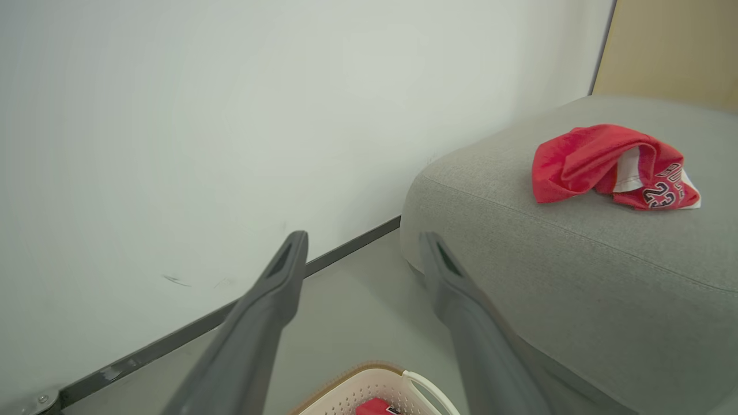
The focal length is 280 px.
How far into the scene is point [533, 150], counting from the camera? (Unit: cm) Roughly is fine.
56 cm
By how much does the camera's distance to point [537, 93] exceed its distance to point [507, 260]? (Unit: cm) Roughly is fine.
77 cm
I want the one farther from the camera, point [383, 245] or point [181, 155].
point [383, 245]
Which of these two is further from the camera: point [306, 301], point [95, 46]?
point [306, 301]
Next, the distance between point [507, 260] and point [383, 245]. (Unit: cm) Roughly is fine.
53 cm
